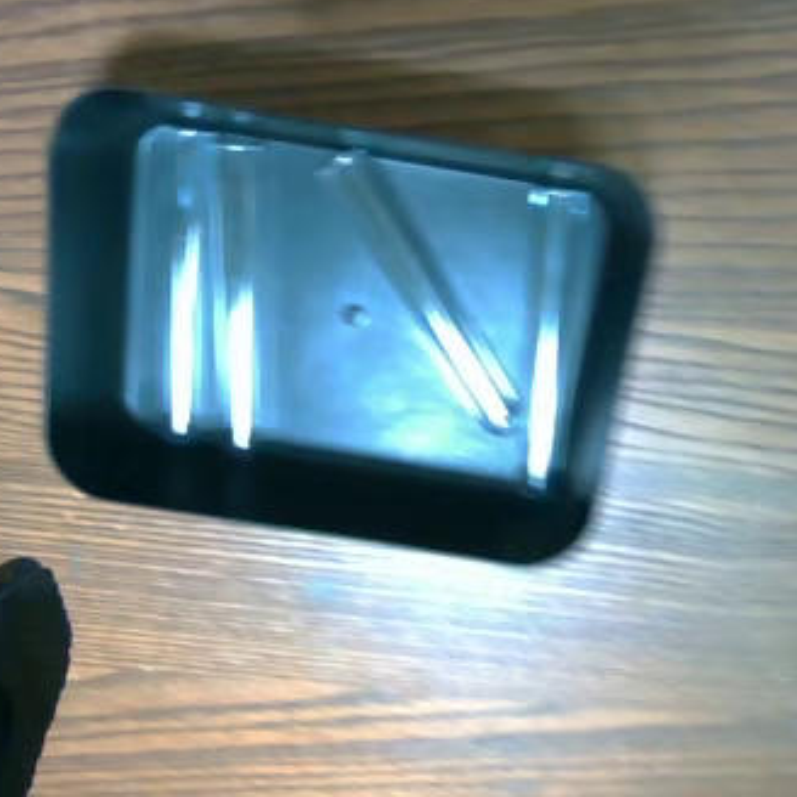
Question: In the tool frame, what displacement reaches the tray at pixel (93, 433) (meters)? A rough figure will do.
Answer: 0.13 m left / 0.08 m down / 0.16 m forward

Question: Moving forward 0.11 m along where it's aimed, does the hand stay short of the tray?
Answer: yes

